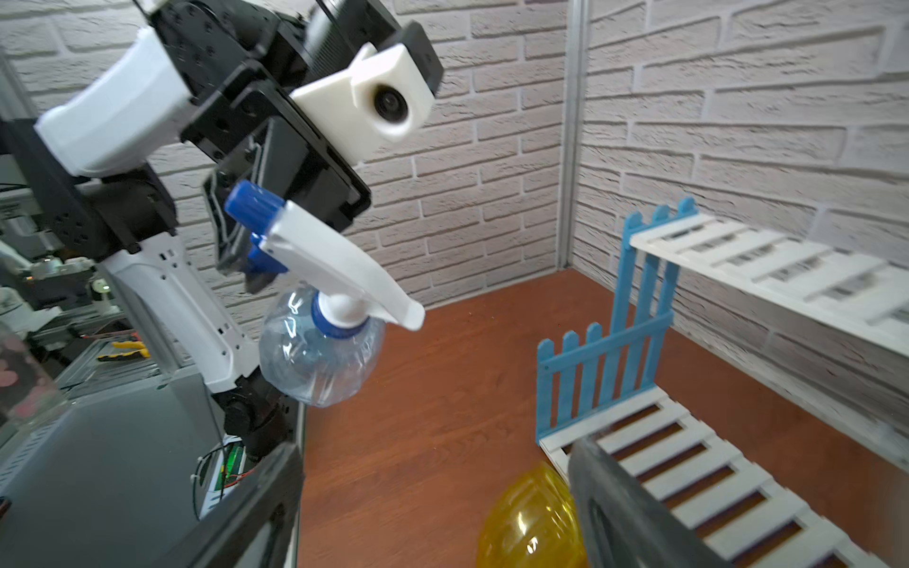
Please estimate how far the yellow bottle at <530, 521> lies ahead of the gripper tips along its pointing axis. Answer in metres. Leave out the unit.
Answer:
0.121
With depth held fixed, what translation aligns the gripper with the yellow bottle at <530, 521>, in metres?
Answer:
right 0.090, down 0.254
